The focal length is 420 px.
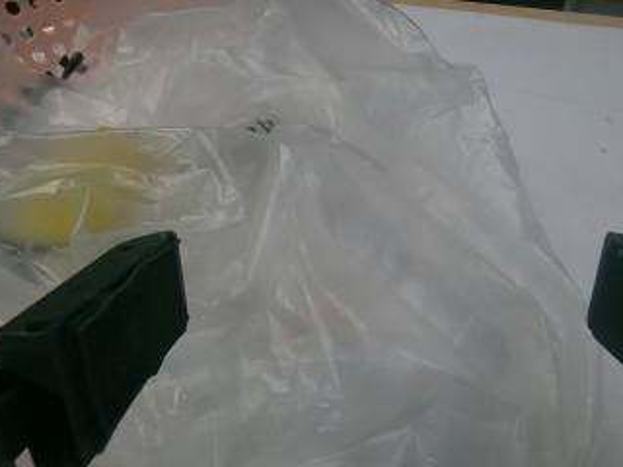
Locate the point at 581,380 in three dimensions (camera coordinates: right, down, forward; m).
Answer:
(0.088, 0.048, 0.129)

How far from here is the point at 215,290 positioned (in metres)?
0.17

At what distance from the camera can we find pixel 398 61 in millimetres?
185

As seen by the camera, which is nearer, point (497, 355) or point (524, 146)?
point (497, 355)

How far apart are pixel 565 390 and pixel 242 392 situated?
4.13 inches

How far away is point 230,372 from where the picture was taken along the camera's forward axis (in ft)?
0.49

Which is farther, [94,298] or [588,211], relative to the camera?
[588,211]

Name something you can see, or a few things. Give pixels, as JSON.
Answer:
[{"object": "crinkly clear plastic bag", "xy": [329, 242]}]

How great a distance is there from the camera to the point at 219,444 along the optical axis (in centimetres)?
13.4

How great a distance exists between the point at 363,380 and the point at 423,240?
7.1 cm

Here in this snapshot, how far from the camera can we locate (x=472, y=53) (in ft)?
1.08

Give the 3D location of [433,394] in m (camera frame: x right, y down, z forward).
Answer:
(0.039, 0.051, 0.130)

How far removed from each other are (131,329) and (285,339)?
88 millimetres

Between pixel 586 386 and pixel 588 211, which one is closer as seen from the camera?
pixel 586 386

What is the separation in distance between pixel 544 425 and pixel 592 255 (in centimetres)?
8.5

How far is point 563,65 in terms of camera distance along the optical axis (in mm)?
299

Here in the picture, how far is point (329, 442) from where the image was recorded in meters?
0.13

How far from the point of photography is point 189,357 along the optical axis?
0.16m
